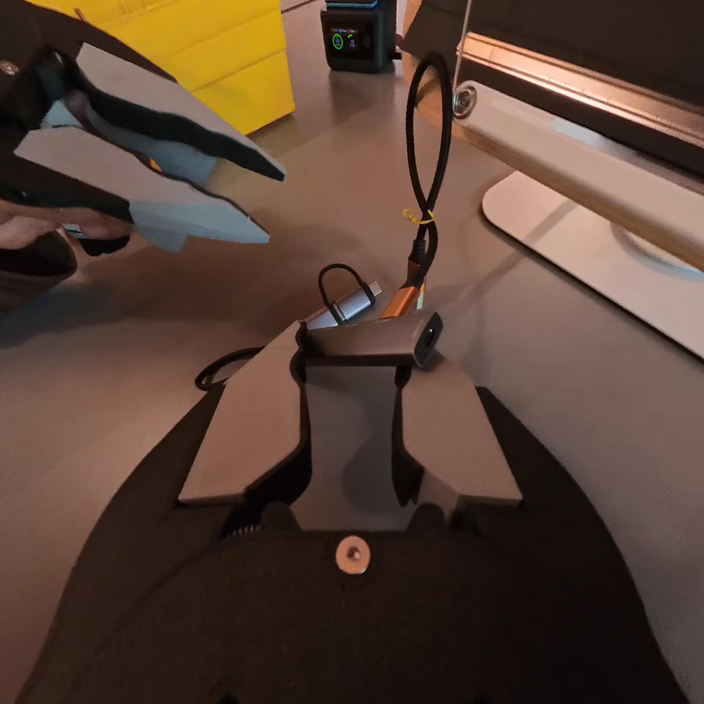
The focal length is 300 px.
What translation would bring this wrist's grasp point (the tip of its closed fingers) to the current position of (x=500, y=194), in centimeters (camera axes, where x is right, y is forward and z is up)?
(11.6, 7.6, 10.8)

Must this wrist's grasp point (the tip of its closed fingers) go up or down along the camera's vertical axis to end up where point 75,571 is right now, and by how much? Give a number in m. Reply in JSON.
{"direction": "down", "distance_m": 0.052}

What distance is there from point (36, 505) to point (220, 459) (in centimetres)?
18.7

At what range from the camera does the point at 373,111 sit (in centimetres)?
30.9

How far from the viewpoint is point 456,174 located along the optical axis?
251 mm

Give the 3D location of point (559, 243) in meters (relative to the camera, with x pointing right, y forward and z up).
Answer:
(0.142, 0.202, 0.074)

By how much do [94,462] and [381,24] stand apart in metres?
0.46

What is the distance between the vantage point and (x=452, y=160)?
0.26 metres

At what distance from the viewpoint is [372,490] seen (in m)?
0.15

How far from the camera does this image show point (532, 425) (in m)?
0.16

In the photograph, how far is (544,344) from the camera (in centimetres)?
17.5

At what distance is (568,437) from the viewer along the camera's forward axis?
15.1 centimetres

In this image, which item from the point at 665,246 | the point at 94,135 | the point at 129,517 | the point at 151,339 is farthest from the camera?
the point at 151,339

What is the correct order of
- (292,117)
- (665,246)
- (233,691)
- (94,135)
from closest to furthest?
1. (233,691)
2. (665,246)
3. (94,135)
4. (292,117)

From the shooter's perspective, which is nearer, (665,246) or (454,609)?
(454,609)

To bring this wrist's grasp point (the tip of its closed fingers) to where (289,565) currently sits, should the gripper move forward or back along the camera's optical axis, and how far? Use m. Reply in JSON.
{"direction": "back", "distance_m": 0.104}

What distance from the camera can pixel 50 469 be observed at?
176 mm

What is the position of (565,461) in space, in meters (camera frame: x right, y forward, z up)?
(0.106, 0.147, -0.055)

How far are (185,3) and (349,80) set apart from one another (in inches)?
7.25

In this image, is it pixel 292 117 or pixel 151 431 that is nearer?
pixel 151 431

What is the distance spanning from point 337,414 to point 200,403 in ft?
0.31

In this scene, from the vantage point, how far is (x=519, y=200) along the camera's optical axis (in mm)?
224

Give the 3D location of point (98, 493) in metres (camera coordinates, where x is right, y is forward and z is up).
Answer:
(-0.142, 0.166, -0.080)

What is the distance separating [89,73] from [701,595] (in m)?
0.35

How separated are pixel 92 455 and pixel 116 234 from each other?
140 millimetres

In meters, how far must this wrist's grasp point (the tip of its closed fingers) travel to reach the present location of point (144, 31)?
0.27

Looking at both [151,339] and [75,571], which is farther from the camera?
[151,339]
